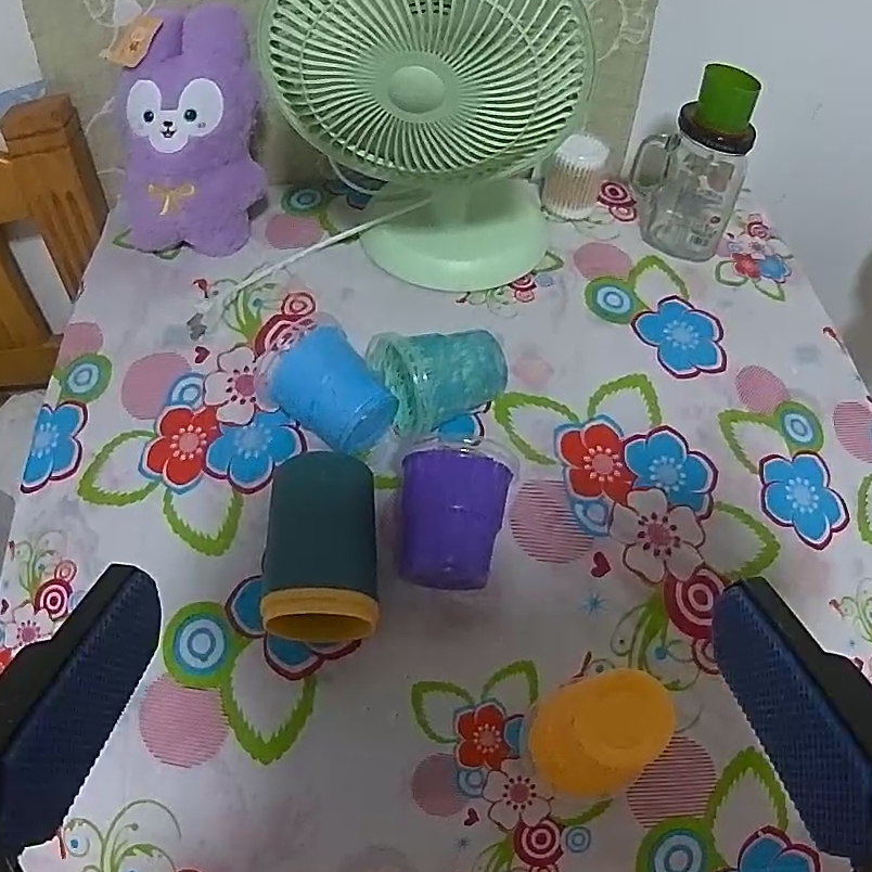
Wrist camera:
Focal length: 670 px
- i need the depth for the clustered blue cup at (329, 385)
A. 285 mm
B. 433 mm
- B.
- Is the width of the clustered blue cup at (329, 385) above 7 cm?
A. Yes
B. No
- A.
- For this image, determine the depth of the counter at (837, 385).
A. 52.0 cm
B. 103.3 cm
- A.
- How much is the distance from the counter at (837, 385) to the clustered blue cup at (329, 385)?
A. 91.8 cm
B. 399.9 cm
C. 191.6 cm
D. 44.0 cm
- D.
